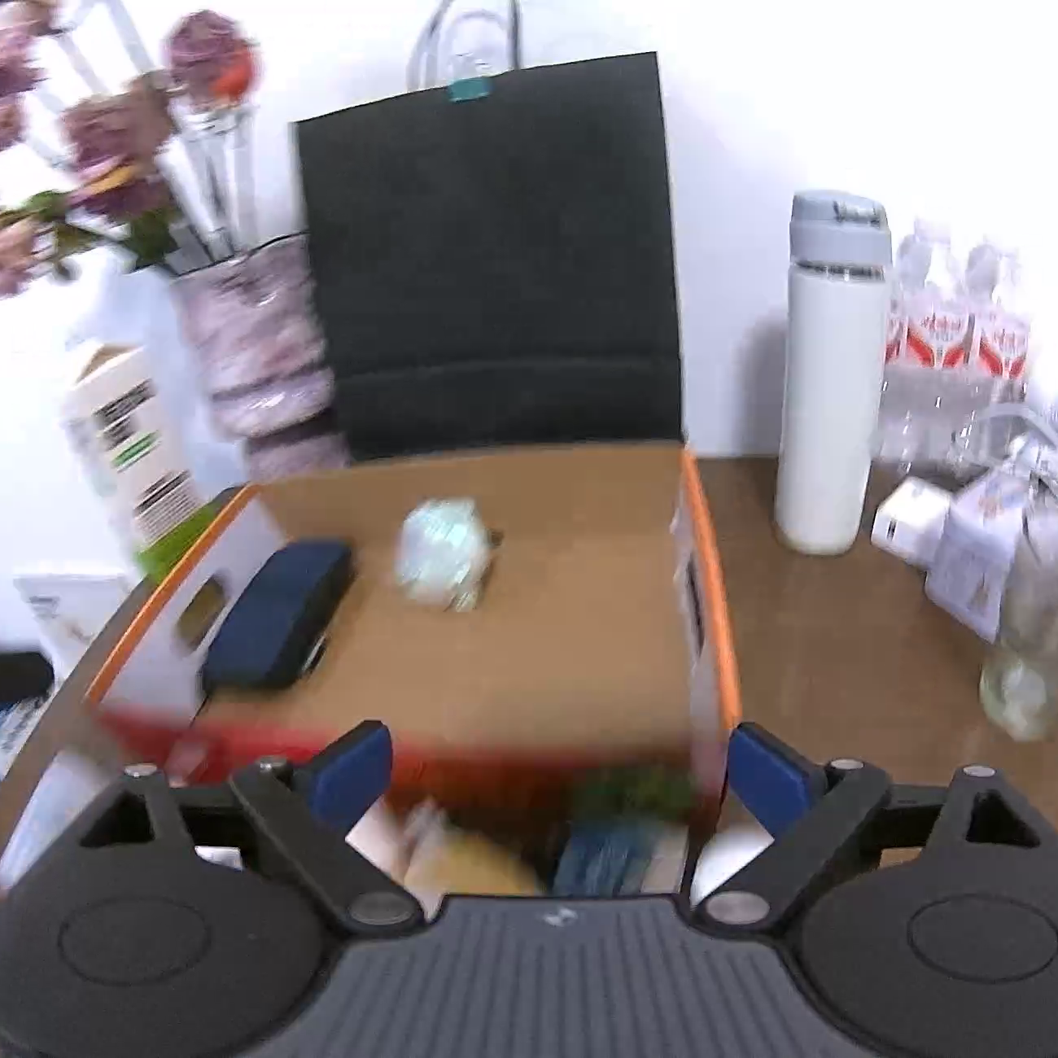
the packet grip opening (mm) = 59
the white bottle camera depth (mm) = 310
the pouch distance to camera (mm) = 350
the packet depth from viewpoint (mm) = 351
